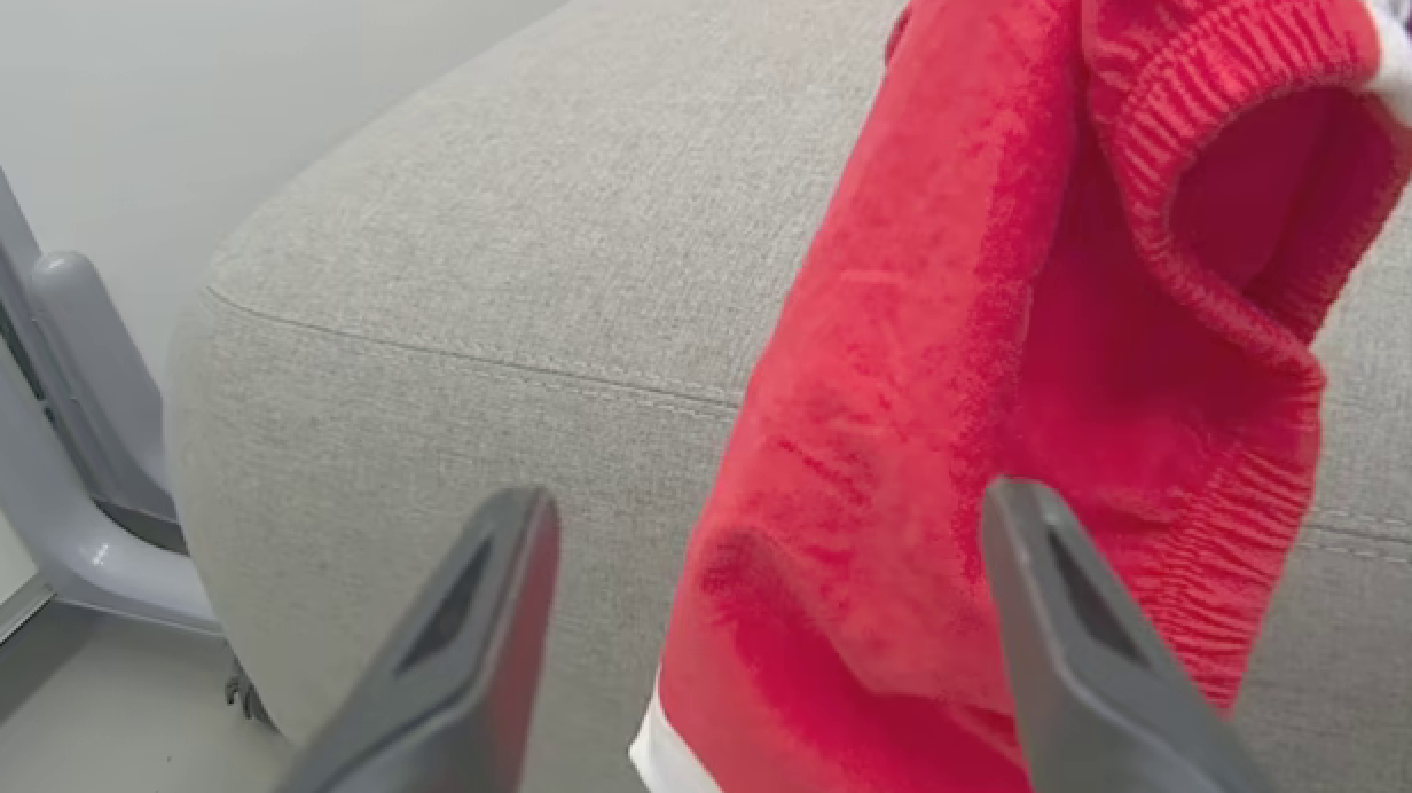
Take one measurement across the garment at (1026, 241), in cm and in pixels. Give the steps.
Real size ≈ 7.9 cm
Endpoints: (844, 172), (1309, 349)
Size in pixels = sqrt((1309 - 844)^2 + (349 - 172)^2) = 498 px
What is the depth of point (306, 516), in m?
0.401
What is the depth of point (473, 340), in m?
0.367
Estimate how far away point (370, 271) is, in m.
0.395
